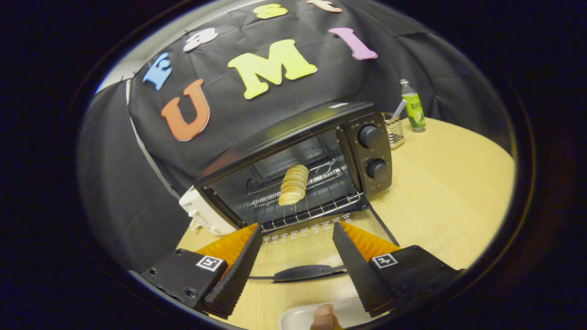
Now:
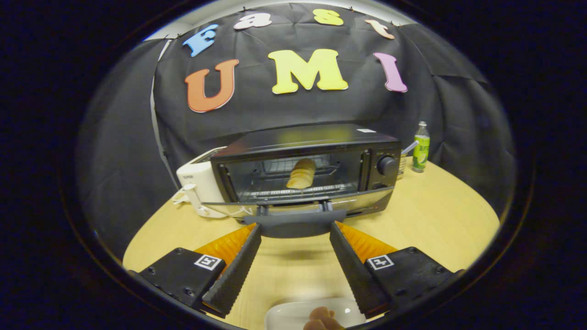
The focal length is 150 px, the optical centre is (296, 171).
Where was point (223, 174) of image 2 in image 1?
[211, 195]
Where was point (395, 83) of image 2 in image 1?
[362, 51]
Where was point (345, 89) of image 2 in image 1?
[315, 71]
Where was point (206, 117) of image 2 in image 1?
[195, 143]
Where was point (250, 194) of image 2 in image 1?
[251, 204]
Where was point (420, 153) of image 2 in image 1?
[414, 111]
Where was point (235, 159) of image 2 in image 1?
[217, 176]
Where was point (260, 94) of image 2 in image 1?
[235, 104]
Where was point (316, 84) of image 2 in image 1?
[285, 76]
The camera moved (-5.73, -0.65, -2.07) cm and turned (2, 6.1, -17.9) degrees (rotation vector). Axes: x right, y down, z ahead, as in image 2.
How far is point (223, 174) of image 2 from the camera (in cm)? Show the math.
Same point in image 1: (211, 195)
Lens distortion: too large to triangulate
Depth: about 23.0 cm
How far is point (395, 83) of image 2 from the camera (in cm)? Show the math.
Same point in image 1: (362, 51)
Lens distortion: too large to triangulate
Depth: about 52.4 cm
